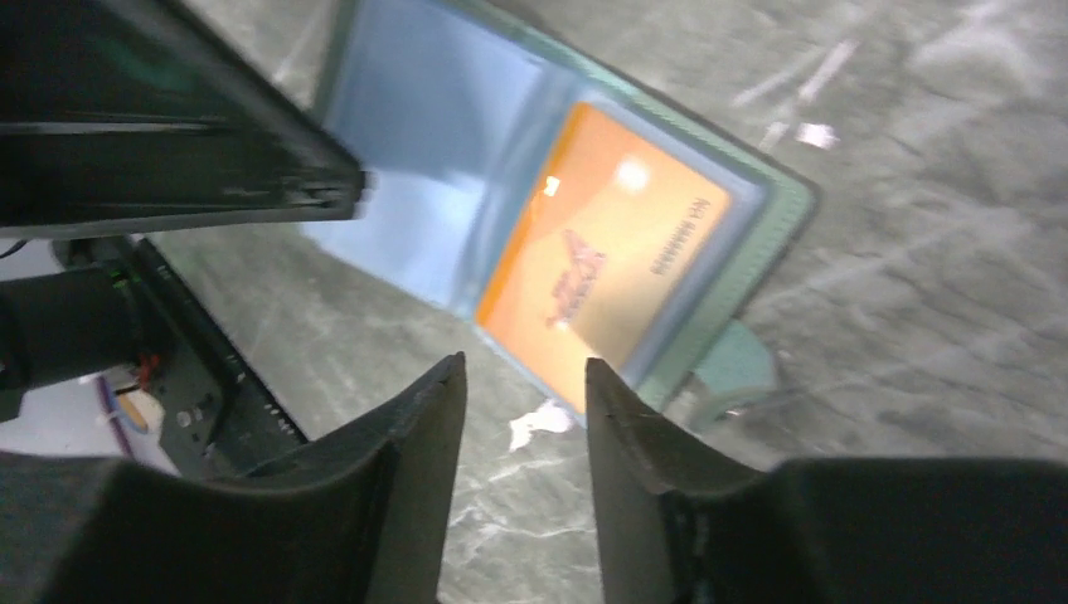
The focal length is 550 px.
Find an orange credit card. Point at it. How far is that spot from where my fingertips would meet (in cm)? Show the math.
Where the fingertips would meet: pixel (522, 368), depth ≈ 14.9 cm
Orange credit card: pixel (625, 213), depth ≈ 15.9 cm
Ahead = object depth - fingertip depth = 15.9 - 14.9 = 1.0 cm
Right of the fingertips ≈ 2.9 cm
Down from the fingertips ≈ -4.4 cm
Total distance = √(ahead² + right² + down²) = √(1.0² + 2.9² + (-4.4)²) = 5.4 cm
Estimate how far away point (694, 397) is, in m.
0.173
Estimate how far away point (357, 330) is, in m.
0.249
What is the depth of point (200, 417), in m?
0.326
